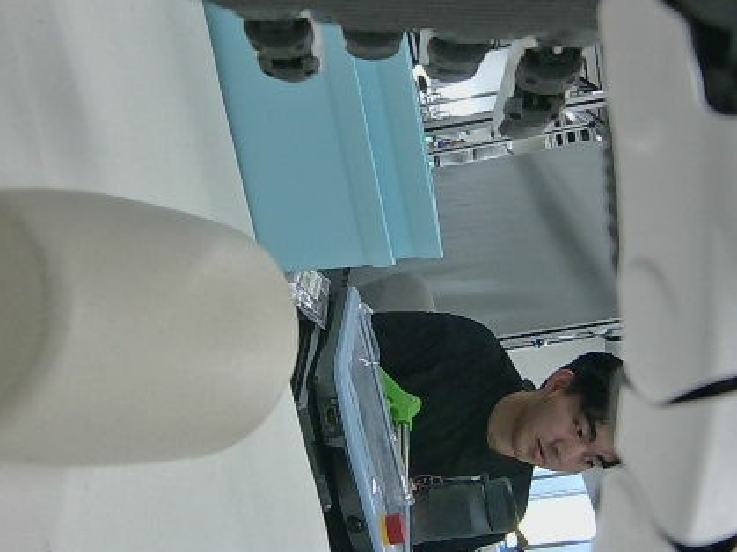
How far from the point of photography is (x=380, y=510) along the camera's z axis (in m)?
0.78

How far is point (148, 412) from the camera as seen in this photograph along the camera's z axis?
0.632 feet

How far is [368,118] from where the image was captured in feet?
1.68

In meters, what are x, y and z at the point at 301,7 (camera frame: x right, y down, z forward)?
(-0.008, -0.031, 0.092)

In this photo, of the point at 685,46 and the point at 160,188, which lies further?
the point at 160,188

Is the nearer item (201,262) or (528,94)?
(528,94)

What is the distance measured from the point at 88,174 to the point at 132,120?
58 mm

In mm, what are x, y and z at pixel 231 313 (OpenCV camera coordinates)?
(-35, 10, 209)

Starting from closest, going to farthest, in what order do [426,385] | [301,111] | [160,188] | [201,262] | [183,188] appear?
[201,262] → [160,188] → [183,188] → [301,111] → [426,385]

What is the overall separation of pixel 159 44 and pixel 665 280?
36.9cm

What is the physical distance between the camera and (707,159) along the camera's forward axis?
0.08 metres

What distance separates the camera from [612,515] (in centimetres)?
11.6

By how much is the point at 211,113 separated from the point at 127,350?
32.7 cm

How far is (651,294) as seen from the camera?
90mm

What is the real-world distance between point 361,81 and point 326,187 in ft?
0.23

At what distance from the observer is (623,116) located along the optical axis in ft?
0.28

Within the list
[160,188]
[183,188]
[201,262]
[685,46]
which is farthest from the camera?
[183,188]

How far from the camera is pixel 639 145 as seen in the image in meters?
0.08

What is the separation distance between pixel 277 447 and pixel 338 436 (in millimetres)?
216

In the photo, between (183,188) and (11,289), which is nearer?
(11,289)

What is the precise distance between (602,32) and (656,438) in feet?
0.16

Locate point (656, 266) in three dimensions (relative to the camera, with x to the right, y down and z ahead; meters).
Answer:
(0.031, -0.001, 0.087)

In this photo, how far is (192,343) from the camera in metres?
0.20
